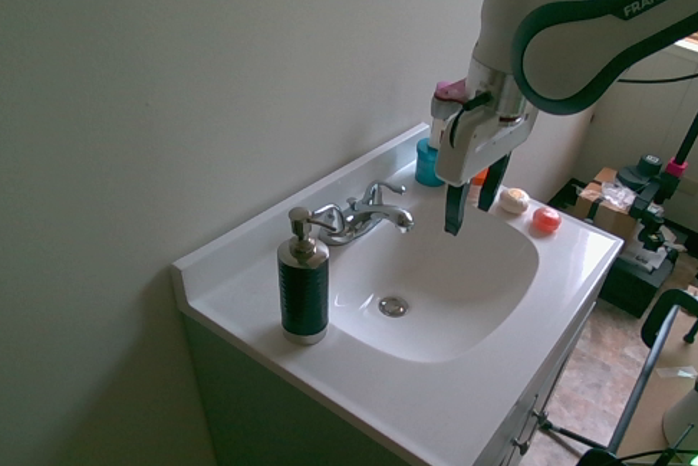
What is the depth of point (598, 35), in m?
0.49
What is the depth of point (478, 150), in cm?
67.0
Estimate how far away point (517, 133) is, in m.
0.75
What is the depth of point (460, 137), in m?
0.63
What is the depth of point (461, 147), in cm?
63.7
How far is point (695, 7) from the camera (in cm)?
45.7
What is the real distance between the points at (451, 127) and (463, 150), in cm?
2.9
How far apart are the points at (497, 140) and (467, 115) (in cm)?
8.1
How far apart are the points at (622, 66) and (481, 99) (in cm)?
18.4
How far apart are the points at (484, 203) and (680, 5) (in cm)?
39.7
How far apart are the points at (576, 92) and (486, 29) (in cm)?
16.1
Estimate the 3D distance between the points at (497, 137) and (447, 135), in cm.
8.6
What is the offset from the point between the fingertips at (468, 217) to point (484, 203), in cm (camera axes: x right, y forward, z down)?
2.4, 2.2, -2.4
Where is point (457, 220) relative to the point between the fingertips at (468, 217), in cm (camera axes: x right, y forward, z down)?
-1.9, -5.2, 1.1
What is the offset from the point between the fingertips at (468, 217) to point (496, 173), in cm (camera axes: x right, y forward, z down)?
3.7, -1.3, -6.0
